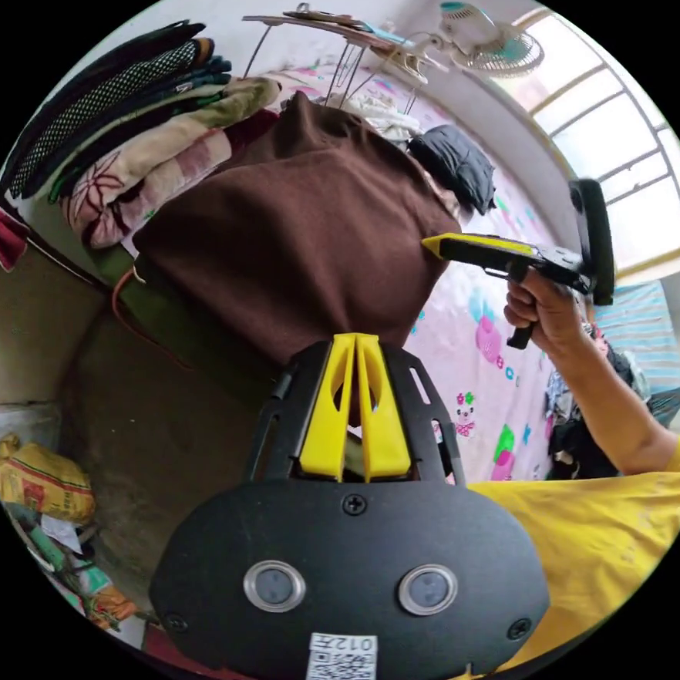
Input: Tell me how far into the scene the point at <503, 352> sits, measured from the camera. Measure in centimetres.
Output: 51.0 centimetres.
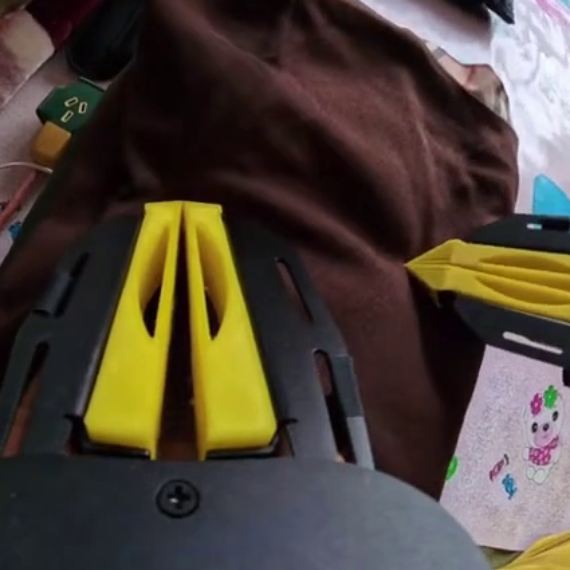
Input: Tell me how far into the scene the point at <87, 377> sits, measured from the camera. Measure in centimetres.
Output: 6.6 centimetres.
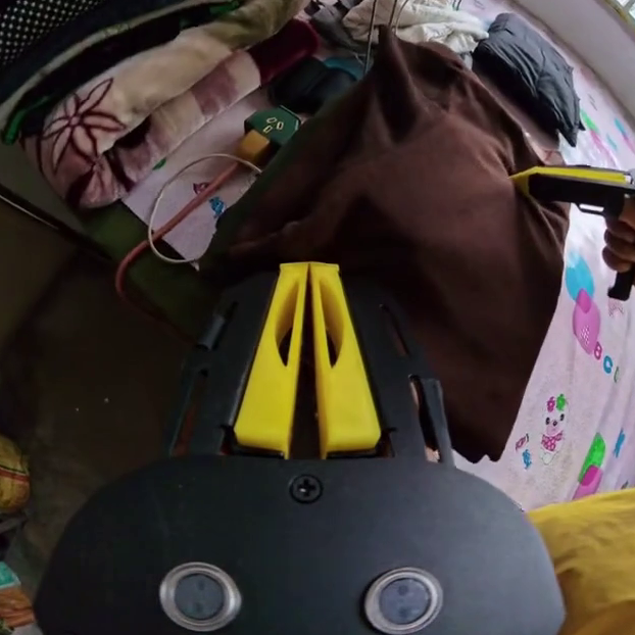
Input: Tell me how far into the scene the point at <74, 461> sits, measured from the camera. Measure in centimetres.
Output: 80.9 centimetres.
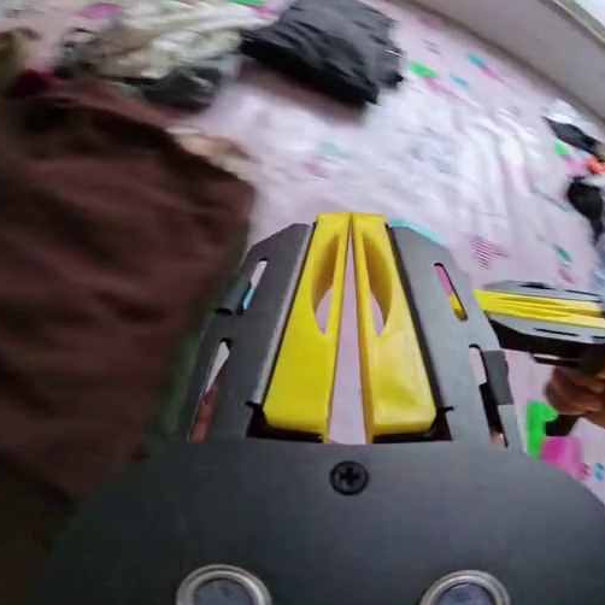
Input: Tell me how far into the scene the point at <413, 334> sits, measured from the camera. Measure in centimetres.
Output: 8.0 centimetres.
